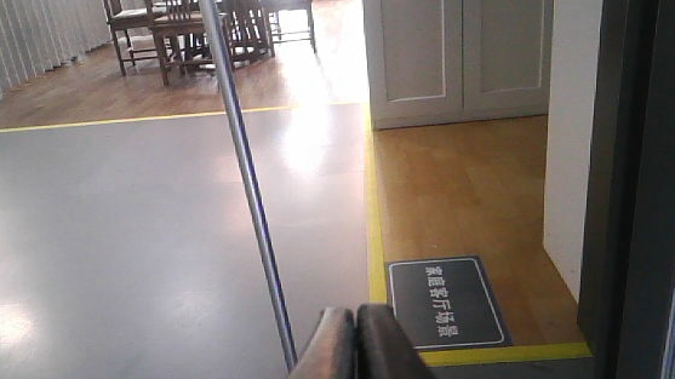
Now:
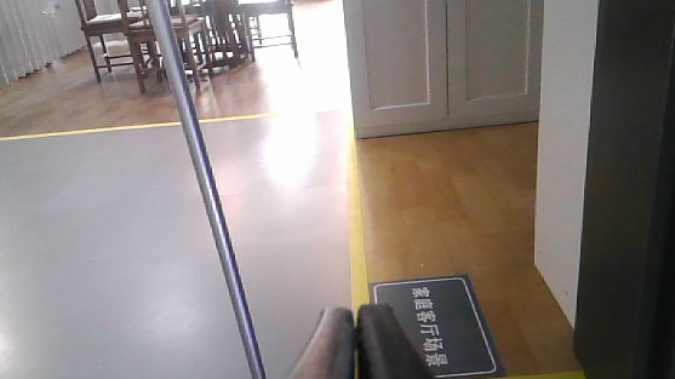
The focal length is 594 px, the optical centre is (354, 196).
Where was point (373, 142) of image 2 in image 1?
[390, 133]
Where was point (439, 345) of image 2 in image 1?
[450, 318]
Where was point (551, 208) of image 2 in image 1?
[559, 192]
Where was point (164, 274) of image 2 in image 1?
[191, 252]
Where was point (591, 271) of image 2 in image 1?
[594, 246]
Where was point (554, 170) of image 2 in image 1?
[562, 155]
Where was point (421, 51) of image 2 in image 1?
[437, 45]
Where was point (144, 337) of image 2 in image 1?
[174, 308]
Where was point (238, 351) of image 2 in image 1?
[261, 322]
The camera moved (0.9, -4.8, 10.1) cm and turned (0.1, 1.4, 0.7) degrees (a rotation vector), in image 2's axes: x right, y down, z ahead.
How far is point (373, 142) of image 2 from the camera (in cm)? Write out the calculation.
Match in image 1: (390, 133)
Lens distortion: small
With the camera's turn undone = (390, 133) rotated by (-0.1, -1.4, -0.7) degrees = (375, 134)
Disparity in y = 134 - 142 = -8 px, too small to triangulate
Estimated depth ≈ 290.6 cm
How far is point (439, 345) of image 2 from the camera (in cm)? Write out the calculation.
Match in image 1: (450, 318)
Lens distortion: small
With the camera's turn undone = (450, 318) rotated by (-0.1, -1.4, -0.7) degrees = (437, 318)
Disparity in y = 318 - 345 = -27 px
Pixels from centre = 318 - 196 = 122 px
Depth = (focal length × move down - pixels from centre × move ahead) / disparity = (594 × (-4.8) - 122 × 10.1) / (-27) = (-2851.2 - 1232.2) / (-27) = -4083.4 / (-27) = 151.2 cm
